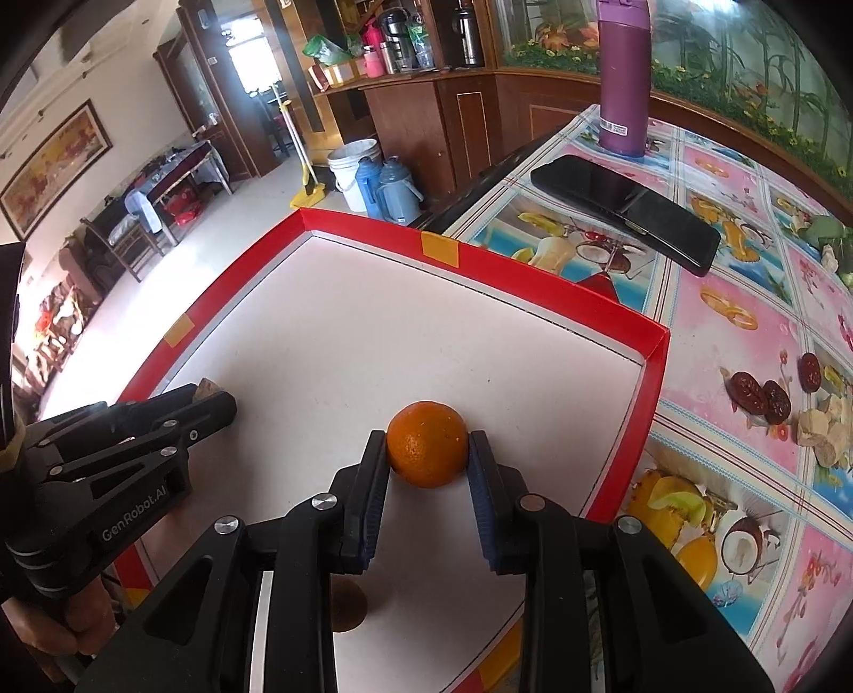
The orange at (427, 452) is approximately 2.8 centimeters in width.
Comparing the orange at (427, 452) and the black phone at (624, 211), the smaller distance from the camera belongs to the orange.
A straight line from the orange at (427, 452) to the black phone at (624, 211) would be 23.1 centimeters long.
